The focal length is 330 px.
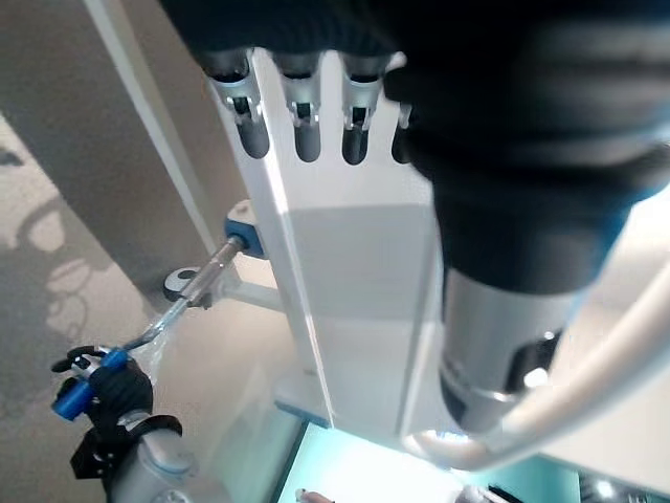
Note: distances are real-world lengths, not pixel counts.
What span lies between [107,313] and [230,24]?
28.17 inches

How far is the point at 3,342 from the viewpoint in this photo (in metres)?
0.498

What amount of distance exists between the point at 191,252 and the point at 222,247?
1.485 feet

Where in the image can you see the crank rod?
(199,288)

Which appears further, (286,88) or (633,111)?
(286,88)

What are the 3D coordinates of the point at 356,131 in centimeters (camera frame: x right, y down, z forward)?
(0.7, -6.5, 15.6)

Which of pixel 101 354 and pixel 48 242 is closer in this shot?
pixel 101 354

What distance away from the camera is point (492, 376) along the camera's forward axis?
0.273 feet

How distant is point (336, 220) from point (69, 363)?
362mm

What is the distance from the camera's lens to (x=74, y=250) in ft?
1.793

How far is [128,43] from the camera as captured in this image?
0.407 meters

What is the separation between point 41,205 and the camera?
1.603 ft

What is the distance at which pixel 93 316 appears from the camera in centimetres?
60.5

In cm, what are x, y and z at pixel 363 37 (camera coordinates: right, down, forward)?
(0.4, -4.4, 6.3)

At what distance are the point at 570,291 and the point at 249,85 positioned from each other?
0.124 m

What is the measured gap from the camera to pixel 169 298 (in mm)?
702

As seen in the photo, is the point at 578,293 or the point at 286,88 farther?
the point at 286,88

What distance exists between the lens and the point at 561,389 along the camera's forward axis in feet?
0.942
